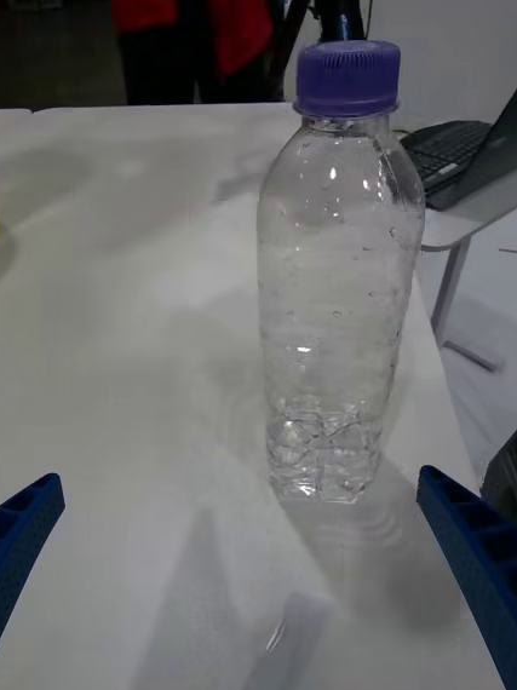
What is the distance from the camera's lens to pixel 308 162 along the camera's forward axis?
15.6cm

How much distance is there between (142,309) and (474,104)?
2.271 meters

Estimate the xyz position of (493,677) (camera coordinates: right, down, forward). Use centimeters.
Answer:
(9.7, 13.8, 19.7)

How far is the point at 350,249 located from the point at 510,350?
1613 millimetres

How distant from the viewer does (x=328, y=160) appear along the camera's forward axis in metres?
0.154

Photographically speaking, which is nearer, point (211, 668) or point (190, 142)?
point (211, 668)

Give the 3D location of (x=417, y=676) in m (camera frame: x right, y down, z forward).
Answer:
(0.066, 0.139, 0.198)

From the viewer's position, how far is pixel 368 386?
0.661 ft

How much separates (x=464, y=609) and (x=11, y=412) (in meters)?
0.288

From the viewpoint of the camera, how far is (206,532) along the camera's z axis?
0.814ft

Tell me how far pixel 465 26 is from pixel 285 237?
7.697 ft

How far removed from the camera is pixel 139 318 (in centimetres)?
38.6

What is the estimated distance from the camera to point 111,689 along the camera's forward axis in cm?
19.6

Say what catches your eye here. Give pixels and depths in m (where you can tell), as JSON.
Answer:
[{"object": "laptop", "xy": [471, 142]}, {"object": "bottle", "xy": [335, 300], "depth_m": 0.173}]

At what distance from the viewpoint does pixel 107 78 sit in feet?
12.163

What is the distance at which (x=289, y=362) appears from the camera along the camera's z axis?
199mm

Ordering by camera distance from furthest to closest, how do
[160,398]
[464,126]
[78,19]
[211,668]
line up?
[78,19]
[464,126]
[160,398]
[211,668]

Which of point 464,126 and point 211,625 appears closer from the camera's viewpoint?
point 211,625
